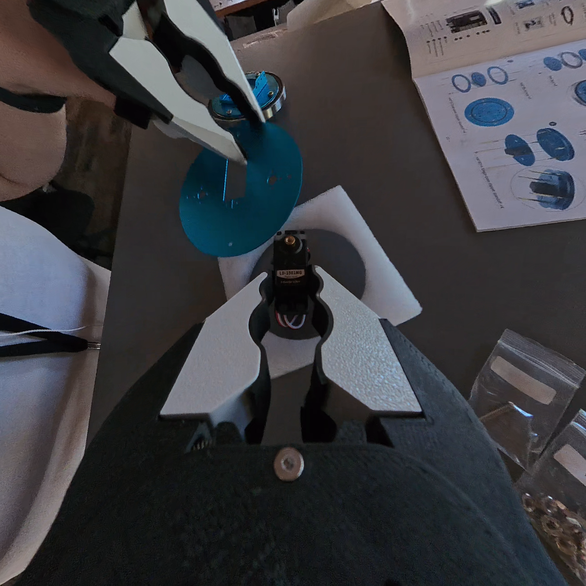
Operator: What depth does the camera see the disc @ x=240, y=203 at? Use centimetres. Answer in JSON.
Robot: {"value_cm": 19.8}
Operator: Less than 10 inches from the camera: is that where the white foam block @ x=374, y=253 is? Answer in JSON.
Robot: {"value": true}
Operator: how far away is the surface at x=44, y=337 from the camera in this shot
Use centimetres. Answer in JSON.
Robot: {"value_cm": 20.5}
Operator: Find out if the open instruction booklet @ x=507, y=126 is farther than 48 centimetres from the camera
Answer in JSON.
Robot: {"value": false}
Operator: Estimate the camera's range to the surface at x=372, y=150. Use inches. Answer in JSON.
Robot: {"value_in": 9.4}
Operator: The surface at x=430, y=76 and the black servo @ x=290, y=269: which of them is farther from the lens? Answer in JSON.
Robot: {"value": "surface at x=430, y=76"}
